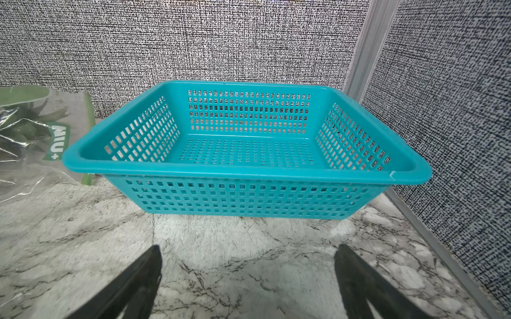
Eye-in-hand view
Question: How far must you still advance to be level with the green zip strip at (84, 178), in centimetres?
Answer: 16.5 centimetres.

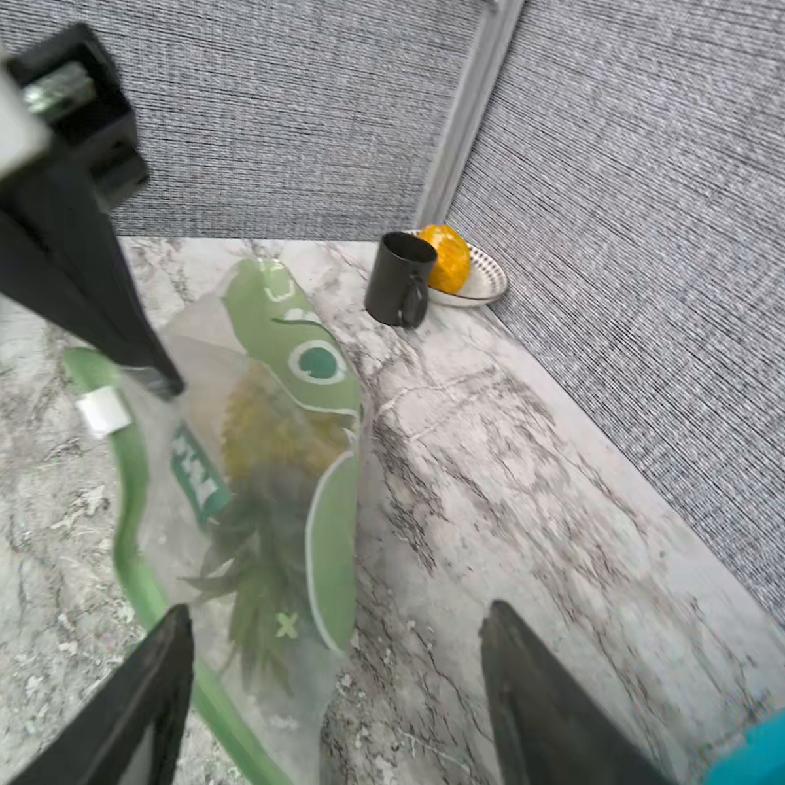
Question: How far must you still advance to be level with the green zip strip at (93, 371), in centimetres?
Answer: 7.3 centimetres.

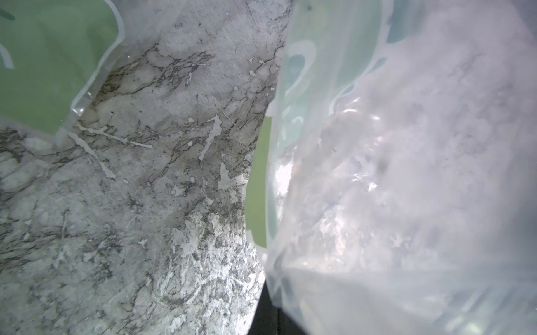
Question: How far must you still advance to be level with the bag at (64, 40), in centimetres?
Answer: 9.5 centimetres.

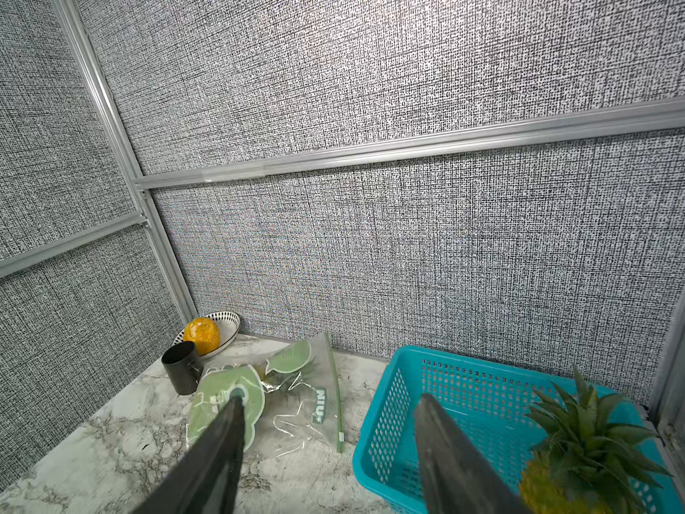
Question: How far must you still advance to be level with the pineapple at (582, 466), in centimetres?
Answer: 10.4 centimetres.

